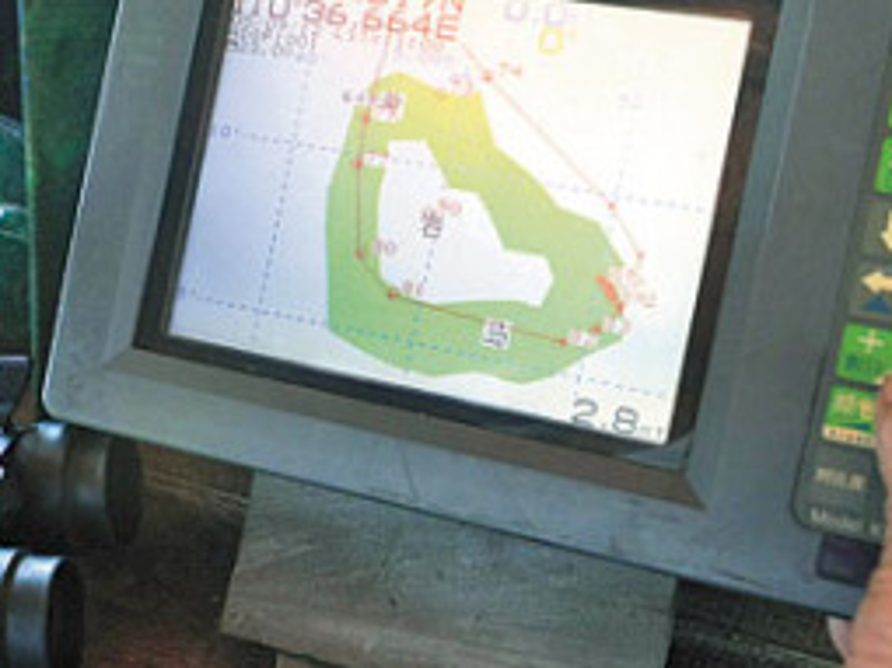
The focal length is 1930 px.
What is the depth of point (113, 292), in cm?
51.8
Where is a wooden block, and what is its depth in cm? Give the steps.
Pixel: (449, 606)
Endpoints: (239, 550), (662, 662)
Size in pixels = sqrt((662 - 239)**2 + (662 - 550)**2) = 438 px
True size ~ 11.8 cm
Depth = focal length * true size / size in pixels = 1930 * 11.8 / 438 = 52.0 cm
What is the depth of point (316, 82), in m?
0.50
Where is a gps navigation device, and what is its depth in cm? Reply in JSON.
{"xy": [582, 194], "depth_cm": 47.3}
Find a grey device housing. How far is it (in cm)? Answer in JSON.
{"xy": [771, 211], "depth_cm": 45.9}
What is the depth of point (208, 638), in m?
0.54
